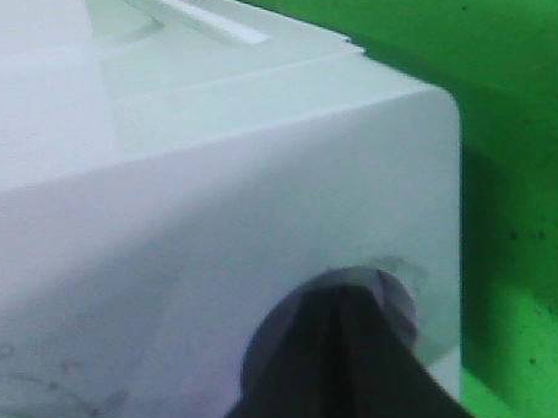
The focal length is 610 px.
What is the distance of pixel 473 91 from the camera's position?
0.399 feet

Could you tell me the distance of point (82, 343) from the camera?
9.1 centimetres

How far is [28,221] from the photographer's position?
0.082 m

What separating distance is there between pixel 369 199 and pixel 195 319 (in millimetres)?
33

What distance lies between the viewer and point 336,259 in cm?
10.2

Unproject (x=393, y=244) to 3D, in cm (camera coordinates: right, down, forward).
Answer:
(2.0, 0.6, 10.5)

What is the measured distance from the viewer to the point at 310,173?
0.095 m

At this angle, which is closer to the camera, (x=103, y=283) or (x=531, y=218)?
(x=103, y=283)

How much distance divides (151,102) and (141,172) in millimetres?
26

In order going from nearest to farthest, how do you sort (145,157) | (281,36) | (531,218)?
(145,157) < (531,218) < (281,36)

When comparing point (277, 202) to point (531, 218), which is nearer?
point (277, 202)

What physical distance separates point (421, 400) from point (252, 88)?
6.1 centimetres

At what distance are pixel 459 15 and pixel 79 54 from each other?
0.284 feet

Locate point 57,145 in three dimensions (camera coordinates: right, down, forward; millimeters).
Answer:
(-32, -9, 92)

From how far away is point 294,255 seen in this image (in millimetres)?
99

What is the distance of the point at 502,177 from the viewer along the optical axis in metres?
0.121

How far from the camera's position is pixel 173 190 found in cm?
8.8

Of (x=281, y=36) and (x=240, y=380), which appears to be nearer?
(x=240, y=380)

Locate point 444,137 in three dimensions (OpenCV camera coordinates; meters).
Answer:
(0.028, -0.012, 0.102)

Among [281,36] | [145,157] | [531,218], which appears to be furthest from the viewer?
[281,36]

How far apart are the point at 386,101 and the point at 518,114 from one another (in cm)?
3.1

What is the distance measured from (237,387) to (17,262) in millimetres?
41

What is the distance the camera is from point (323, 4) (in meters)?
0.172
